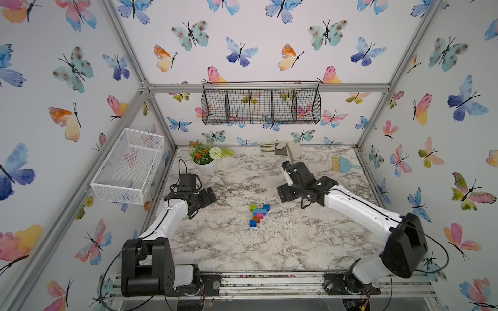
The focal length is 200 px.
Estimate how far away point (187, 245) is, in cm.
85.5
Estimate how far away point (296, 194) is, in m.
0.709
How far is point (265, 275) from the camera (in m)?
0.786
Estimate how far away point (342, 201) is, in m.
0.533
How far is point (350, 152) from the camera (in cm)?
121.3
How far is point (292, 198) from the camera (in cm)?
75.4
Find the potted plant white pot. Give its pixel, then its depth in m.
(205, 156), 0.993 m
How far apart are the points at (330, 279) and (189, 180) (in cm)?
65.9
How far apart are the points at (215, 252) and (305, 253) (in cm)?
38.6
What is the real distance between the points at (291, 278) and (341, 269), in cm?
21.0
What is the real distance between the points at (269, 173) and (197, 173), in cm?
40.6
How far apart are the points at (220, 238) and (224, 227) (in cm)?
5.2
